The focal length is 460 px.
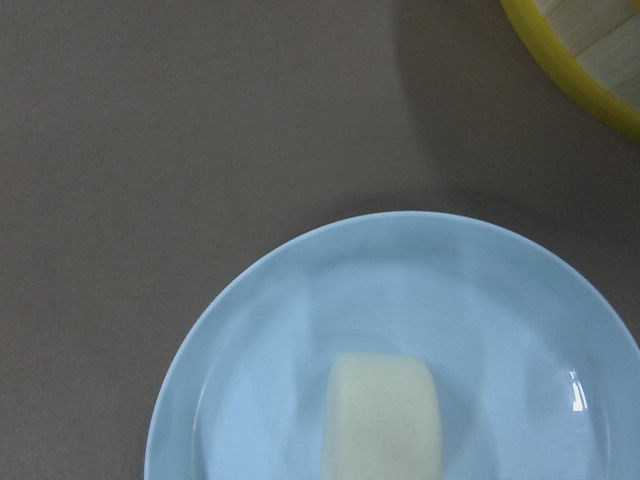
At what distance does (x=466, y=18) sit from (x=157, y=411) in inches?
7.51

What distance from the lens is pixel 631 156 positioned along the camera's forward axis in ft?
0.618

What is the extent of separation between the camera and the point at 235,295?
0.165 m

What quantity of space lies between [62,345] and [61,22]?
13.0cm

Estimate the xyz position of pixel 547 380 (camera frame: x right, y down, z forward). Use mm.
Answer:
(88, 54, 180)

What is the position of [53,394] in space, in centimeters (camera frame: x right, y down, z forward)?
(-10.6, 6.1, 18.3)

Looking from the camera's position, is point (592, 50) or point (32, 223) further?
point (32, 223)

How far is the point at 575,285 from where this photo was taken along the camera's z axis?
167mm

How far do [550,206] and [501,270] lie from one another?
3.7 cm

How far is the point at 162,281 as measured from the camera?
0.606 feet

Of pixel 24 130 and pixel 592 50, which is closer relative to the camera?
pixel 592 50

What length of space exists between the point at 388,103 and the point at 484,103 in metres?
0.039

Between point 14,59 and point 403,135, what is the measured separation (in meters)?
0.159

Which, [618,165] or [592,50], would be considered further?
[618,165]

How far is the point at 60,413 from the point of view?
0.183m

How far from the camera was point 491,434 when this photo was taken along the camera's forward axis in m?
0.180

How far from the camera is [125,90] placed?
0.186 m

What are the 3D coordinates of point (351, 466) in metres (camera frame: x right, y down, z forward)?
(0.010, 0.069, 0.142)

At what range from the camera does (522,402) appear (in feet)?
0.591

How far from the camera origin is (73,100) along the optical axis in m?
0.185

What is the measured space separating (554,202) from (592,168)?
2.1 cm
